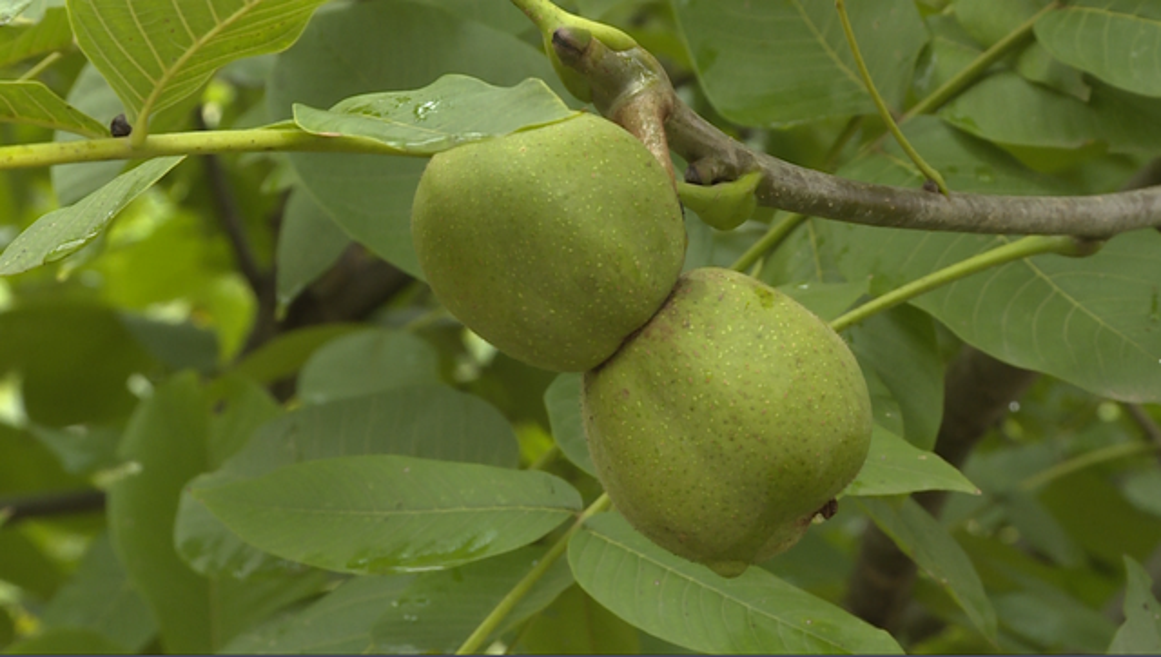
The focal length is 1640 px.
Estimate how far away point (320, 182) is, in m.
0.358
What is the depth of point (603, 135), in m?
0.251
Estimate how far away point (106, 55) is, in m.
0.243
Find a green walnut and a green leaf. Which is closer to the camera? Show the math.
Green walnut: at (728, 421), depth ≈ 25.0 cm
Green leaf: at (392, 510), depth ≈ 33.1 cm
Comparison: 25.0 < 33.1
Closer: green walnut
